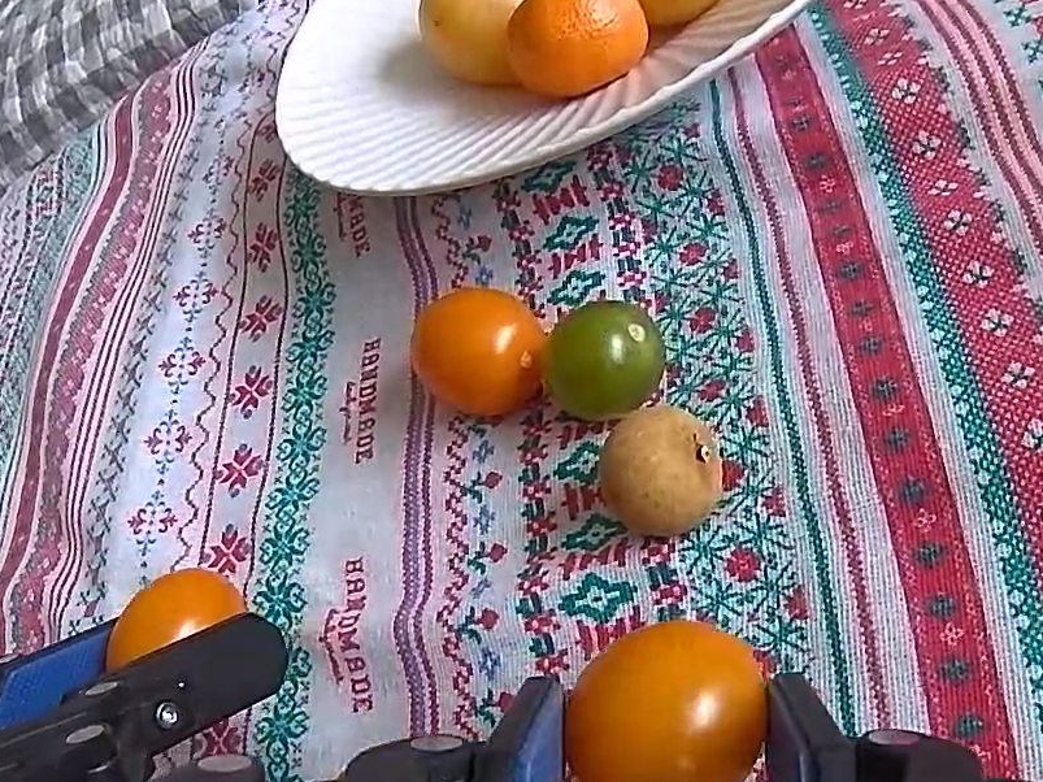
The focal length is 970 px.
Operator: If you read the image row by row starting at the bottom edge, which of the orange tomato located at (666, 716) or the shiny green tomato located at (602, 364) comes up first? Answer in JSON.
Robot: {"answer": "the orange tomato"}
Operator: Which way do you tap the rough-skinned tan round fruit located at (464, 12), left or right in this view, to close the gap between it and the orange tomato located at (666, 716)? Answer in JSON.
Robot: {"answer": "right"}
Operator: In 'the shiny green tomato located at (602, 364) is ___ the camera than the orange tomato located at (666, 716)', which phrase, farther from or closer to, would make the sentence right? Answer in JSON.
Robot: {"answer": "farther from"}
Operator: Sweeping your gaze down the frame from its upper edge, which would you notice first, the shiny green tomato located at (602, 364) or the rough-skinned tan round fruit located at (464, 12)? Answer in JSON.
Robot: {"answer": "the rough-skinned tan round fruit"}
